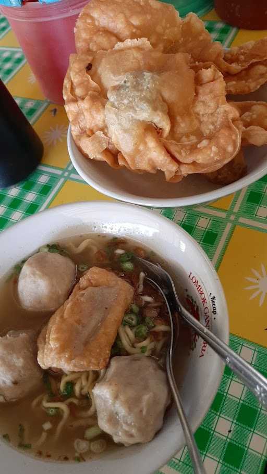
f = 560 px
What depth does the camera see the fried tofu at, in metres?
0.36
Does the meatball located at (131,399) fit in 0.082 m of space side to side? Return a boolean.
true
What's the range from the camera to the meatball located at (131,399), in metres?
0.32
What's the z-distance of the fried food on plate located at (149,110) from the camera, in metres?
0.36
How long does the fried food on plate located at (149,110) measure from end to end, in metres?
0.12
Tell me how long the fried tofu is, end to end. In metres, please.
0.07
I'd like to know the width of the fried tofu. In metres, please.
0.04
